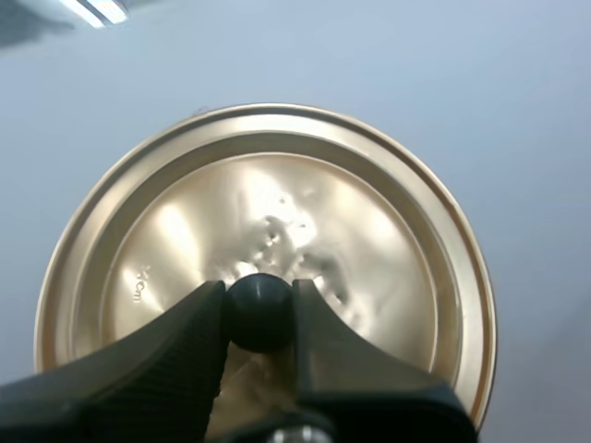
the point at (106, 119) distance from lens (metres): 0.36
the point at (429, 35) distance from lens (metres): 0.36
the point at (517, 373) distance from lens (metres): 0.44
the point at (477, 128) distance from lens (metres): 0.38
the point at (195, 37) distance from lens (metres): 0.36
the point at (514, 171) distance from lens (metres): 0.39
